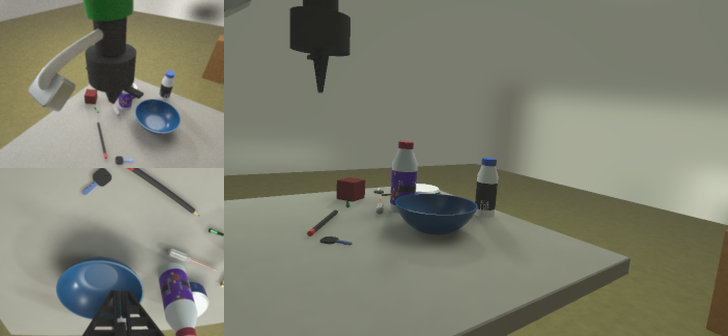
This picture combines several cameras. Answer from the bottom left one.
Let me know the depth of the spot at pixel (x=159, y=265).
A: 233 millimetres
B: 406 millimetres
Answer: B: 406 millimetres
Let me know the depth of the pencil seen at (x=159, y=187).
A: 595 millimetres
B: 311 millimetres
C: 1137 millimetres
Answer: B: 311 millimetres
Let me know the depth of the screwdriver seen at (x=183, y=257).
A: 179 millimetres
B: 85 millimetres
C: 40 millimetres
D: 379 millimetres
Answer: D: 379 millimetres
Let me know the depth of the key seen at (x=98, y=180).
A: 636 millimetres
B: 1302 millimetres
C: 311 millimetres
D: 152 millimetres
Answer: C: 311 millimetres
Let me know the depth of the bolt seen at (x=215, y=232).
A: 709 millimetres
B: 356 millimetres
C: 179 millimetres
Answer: B: 356 millimetres
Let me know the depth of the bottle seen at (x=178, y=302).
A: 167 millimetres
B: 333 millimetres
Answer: B: 333 millimetres
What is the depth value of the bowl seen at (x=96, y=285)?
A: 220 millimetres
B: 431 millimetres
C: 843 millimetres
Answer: B: 431 millimetres
